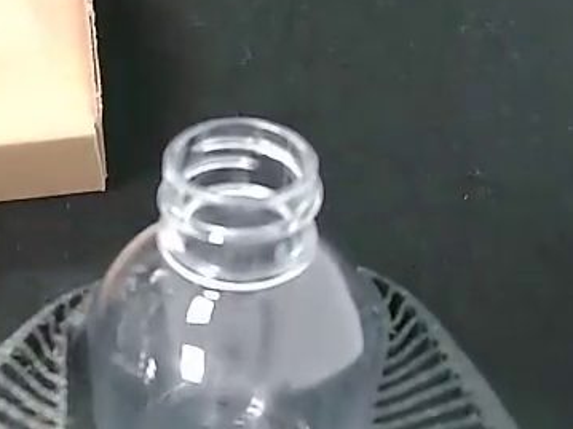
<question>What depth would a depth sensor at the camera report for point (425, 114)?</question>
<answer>28.8 centimetres</answer>
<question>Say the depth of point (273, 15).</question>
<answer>29.5 centimetres</answer>
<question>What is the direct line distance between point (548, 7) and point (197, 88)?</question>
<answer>15.1 centimetres</answer>
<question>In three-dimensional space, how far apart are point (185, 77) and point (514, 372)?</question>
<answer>16.1 centimetres</answer>
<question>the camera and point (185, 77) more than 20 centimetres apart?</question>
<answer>yes</answer>
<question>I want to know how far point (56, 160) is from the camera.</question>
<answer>22.9 centimetres</answer>
